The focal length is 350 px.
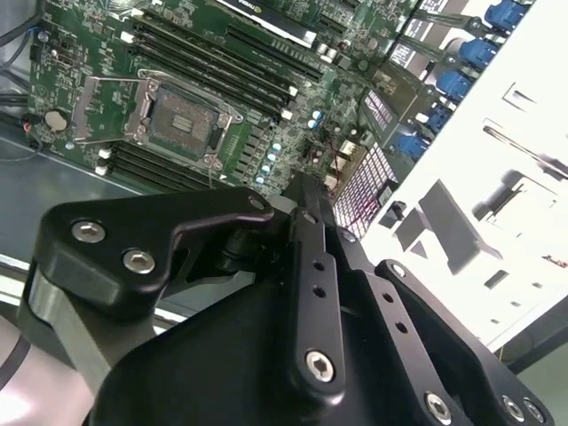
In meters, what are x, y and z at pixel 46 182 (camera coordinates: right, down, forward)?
(-0.226, -0.028, 0.332)

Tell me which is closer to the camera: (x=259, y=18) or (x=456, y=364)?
(x=456, y=364)

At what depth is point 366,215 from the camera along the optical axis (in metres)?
0.247

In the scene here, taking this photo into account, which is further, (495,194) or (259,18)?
(495,194)

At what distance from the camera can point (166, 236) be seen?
8.0 cm

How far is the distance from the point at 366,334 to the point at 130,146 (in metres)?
0.337

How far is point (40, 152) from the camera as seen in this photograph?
14.06 inches

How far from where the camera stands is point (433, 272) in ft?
1.482

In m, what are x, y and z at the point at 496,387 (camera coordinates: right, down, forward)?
(0.049, 0.040, 0.079)

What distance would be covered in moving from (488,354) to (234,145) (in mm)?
301

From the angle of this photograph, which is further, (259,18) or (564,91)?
(564,91)

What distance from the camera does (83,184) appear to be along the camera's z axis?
1.157 ft

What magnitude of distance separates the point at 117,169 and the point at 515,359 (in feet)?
7.159

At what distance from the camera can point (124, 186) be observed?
0.376m

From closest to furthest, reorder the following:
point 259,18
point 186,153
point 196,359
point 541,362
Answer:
point 196,359 → point 259,18 → point 186,153 → point 541,362

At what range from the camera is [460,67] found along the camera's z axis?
201 millimetres

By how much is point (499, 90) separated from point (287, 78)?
18.7 cm

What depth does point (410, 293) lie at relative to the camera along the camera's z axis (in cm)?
10.6

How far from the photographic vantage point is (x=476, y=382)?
0.082 m

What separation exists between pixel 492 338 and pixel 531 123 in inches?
13.18

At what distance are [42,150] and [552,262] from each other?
607 mm

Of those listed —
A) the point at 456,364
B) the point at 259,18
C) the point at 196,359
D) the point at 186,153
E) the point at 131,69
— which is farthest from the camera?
the point at 186,153

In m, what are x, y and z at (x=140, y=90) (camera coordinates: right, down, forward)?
(-0.131, -0.111, 0.322)
